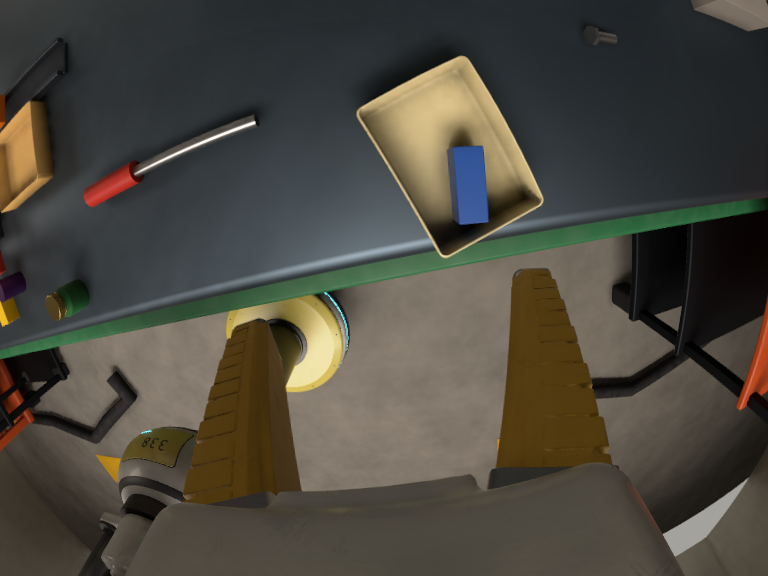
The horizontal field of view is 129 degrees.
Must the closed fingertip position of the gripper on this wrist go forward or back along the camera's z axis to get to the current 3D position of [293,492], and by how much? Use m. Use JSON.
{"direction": "back", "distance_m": 0.114}

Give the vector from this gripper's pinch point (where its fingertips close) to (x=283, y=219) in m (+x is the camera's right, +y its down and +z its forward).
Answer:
(-0.151, -0.116, 0.313)

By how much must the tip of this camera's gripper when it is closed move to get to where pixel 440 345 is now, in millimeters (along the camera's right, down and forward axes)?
(243, 235, 1295)

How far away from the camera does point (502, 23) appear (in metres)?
0.38

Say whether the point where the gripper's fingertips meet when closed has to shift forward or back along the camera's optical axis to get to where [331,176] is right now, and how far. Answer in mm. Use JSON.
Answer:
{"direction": "forward", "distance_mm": 292}

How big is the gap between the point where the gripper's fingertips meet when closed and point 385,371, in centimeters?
139.1

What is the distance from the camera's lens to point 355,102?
1.392 feet

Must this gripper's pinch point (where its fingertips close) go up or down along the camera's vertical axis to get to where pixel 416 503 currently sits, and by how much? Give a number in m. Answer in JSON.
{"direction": "down", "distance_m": 0.017}

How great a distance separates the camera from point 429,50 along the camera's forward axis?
39.6cm

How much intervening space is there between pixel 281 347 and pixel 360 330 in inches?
18.81

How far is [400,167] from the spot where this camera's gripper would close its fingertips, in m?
0.34

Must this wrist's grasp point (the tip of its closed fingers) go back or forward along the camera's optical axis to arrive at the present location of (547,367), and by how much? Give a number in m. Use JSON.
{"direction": "back", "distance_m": 0.087}

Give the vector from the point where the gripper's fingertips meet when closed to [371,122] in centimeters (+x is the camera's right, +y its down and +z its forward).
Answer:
(-2.1, -24.2, 26.3)

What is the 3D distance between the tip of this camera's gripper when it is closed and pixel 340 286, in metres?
0.44

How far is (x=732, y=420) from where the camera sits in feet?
5.70

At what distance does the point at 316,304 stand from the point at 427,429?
944 mm

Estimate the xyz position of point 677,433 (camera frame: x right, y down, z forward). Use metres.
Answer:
(2.189, 1.085, 1.719)

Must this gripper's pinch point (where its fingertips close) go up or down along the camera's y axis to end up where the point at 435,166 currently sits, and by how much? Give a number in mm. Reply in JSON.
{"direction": "up", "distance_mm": 184}

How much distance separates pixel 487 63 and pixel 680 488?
3.89 metres

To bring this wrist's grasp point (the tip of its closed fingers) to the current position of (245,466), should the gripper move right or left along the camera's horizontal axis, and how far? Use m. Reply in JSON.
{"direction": "left", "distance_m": 0.037}
